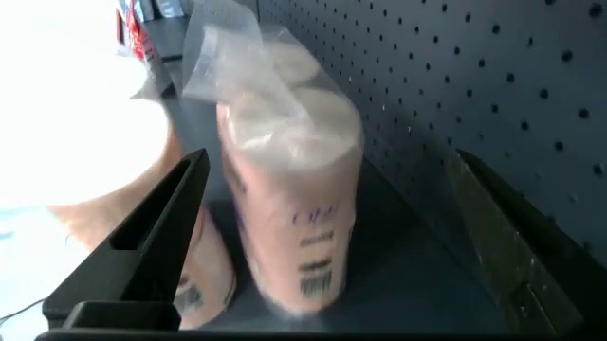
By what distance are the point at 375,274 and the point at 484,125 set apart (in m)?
0.162

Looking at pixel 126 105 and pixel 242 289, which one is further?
pixel 242 289

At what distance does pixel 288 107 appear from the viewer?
174 millimetres

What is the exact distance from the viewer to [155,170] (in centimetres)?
16.0

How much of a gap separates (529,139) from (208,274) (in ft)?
0.825

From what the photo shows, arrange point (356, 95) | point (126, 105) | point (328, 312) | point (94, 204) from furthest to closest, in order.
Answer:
point (356, 95) → point (328, 312) → point (126, 105) → point (94, 204)

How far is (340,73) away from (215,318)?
1.073 ft

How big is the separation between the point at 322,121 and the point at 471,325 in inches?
8.98

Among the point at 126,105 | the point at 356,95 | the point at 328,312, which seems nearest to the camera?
the point at 126,105

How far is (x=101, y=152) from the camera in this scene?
0.160 meters

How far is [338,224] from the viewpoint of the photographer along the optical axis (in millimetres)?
201

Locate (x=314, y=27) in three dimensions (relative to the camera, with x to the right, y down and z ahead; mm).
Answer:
(21, -214, 462)

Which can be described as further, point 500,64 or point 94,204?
point 500,64

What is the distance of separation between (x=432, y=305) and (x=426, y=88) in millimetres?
195

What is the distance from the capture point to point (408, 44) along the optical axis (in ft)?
0.964

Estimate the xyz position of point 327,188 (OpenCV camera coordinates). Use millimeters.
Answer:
(15, 9, 172)

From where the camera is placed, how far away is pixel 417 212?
338 millimetres

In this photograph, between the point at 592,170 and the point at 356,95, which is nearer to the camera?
the point at 592,170

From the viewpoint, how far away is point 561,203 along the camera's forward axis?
0.202 metres

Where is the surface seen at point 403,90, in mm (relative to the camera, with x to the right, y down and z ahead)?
(104, -82, 315)

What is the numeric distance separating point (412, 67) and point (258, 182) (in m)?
0.207

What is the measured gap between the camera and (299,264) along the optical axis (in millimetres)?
217

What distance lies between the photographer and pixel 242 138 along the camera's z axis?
174 millimetres
